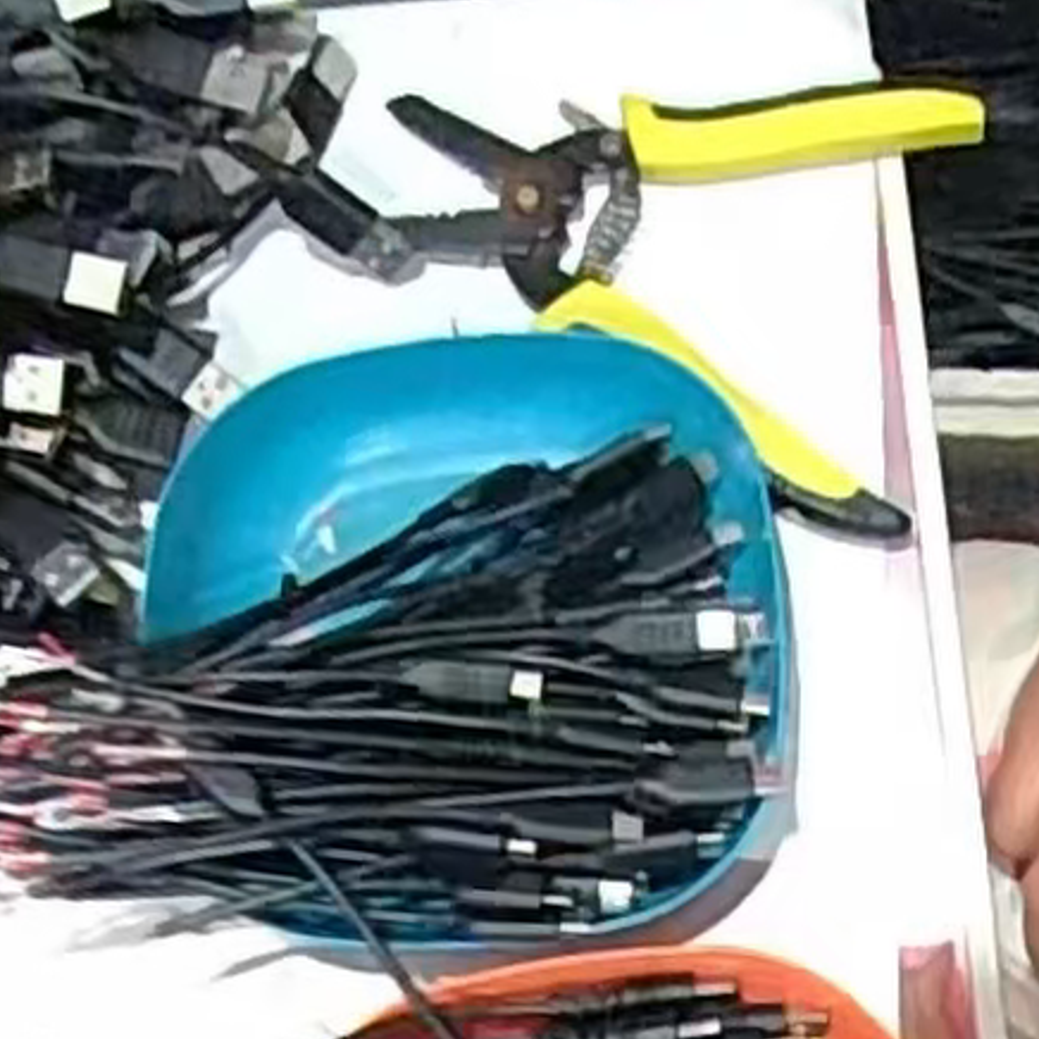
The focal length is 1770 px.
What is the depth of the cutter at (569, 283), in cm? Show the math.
Edges: (388, 111), (986, 111)
True span across the view ≈ 14.5 cm
Span in pixels = 986 − 388 = 598 px
Depth = focal length × true span / span in pixels = 1770 × 14.5 / 598 = 42.9 cm
